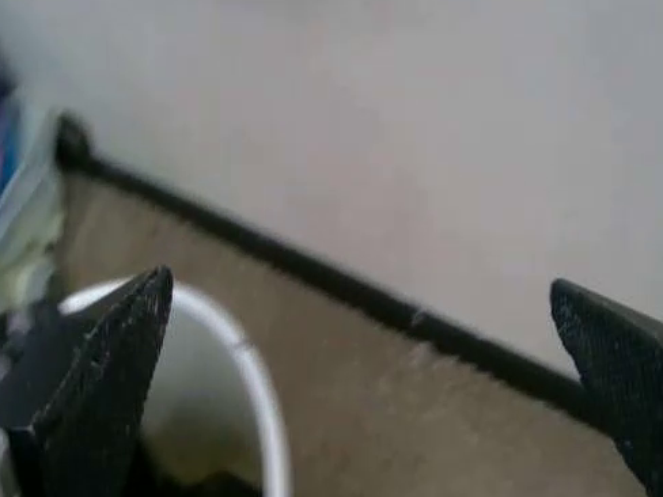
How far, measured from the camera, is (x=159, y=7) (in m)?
0.47

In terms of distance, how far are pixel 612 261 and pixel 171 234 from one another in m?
0.61

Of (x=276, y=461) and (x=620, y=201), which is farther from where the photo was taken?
(x=620, y=201)

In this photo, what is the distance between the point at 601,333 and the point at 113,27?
1.899 ft

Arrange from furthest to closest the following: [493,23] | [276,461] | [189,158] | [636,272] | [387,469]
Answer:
1. [189,158]
2. [387,469]
3. [636,272]
4. [493,23]
5. [276,461]

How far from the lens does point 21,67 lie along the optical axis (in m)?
0.69

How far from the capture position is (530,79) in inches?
13.14

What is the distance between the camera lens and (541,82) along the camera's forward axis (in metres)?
0.33

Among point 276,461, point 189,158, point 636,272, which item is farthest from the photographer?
point 189,158

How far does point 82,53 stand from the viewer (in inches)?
23.42

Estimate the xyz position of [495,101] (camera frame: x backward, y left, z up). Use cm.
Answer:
(-35.7, -12.7, 8.6)

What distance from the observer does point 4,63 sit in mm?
707

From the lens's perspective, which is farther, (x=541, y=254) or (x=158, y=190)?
(x=158, y=190)

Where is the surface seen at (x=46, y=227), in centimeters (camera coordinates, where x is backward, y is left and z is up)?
(-67.4, 45.6, 2.6)

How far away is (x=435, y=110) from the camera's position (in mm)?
388

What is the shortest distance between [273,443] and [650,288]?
1.107ft

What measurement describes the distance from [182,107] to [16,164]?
11.70 inches

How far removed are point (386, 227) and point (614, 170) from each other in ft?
0.74

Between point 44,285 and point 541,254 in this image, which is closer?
point 541,254

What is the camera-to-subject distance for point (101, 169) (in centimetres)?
76.5

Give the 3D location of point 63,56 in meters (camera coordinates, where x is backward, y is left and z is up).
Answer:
(-0.620, 0.390, 0.209)

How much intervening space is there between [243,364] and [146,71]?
1.247 ft

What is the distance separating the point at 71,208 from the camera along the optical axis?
0.75 metres
